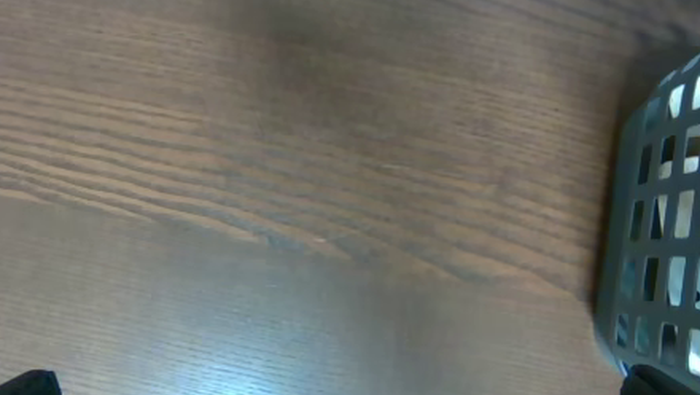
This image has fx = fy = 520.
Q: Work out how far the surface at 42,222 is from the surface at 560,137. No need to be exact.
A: Looks like 37 centimetres.
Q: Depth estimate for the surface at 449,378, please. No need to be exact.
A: That's 36 centimetres.
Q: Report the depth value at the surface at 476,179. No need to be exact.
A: It's about 38 centimetres away.
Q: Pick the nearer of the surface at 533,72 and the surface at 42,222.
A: The nearer one is the surface at 42,222.
